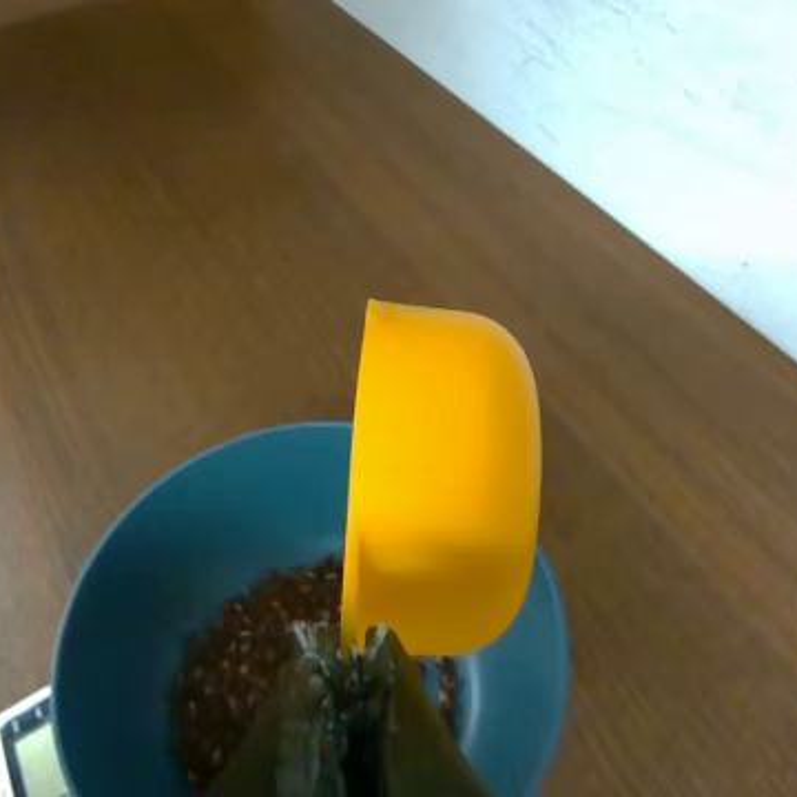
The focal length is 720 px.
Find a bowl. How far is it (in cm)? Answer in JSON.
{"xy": [240, 516], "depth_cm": 30.3}
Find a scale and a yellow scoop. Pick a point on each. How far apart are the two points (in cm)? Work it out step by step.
Scale: at (7, 762), depth: about 29.5 cm
Yellow scoop: at (446, 439), depth: about 10.8 cm
Difference in the image plane: about 21.4 cm
Depth difference = 29.5 - 10.8 = 18.7 cm
Distance = sqrt(difference in the image plane^2 + depth difference^2) = sqrt(21.4^2 + 18.7^2) = 28.4 cm
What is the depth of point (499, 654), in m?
0.267
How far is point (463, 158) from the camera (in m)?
0.579
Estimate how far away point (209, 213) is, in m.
0.547
